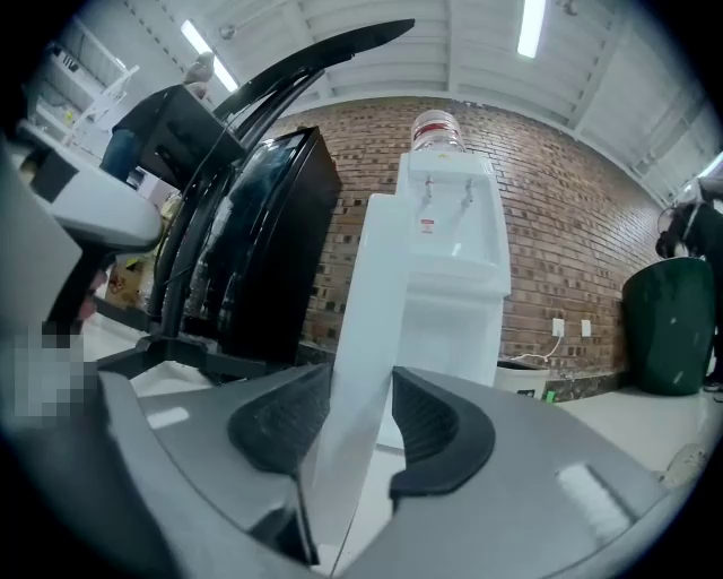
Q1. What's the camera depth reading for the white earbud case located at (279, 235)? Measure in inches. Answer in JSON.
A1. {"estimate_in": null}

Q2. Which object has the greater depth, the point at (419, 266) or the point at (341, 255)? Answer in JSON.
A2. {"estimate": "point at (341, 255)"}

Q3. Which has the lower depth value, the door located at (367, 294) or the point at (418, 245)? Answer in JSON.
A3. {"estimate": "door located at (367, 294)"}

